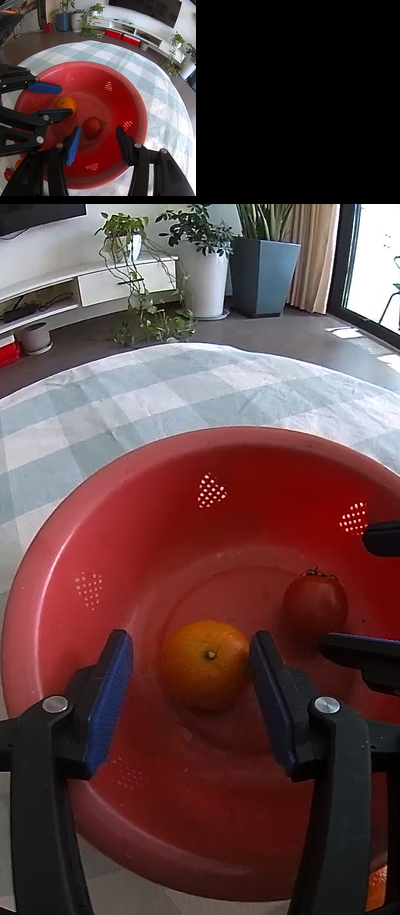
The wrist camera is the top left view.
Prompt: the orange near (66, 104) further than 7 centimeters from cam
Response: Yes.

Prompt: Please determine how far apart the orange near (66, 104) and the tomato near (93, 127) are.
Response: About 5.4 centimeters.

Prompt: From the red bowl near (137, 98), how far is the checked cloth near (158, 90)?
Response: About 13.8 centimeters.

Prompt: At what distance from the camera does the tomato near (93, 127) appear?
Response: About 12.5 centimeters.

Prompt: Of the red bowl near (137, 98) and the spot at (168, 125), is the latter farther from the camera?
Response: Yes.

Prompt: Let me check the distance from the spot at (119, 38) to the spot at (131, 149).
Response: About 238.5 centimeters.

